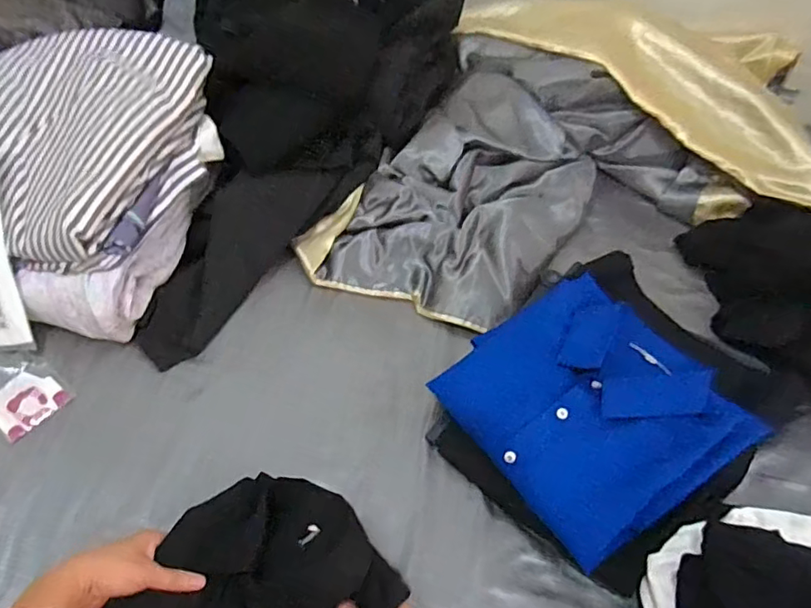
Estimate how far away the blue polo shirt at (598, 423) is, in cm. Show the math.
Edges: (515, 314), (681, 506)
Real span ≈ 29.1 cm
Span in the image = √((681 - 515)² + (506 - 314)²) = 254 px
Focal length ≈ 560 px
Depth = focal length × real span / span in the image = 560 × 29.1 / 254 = 64.2 cm
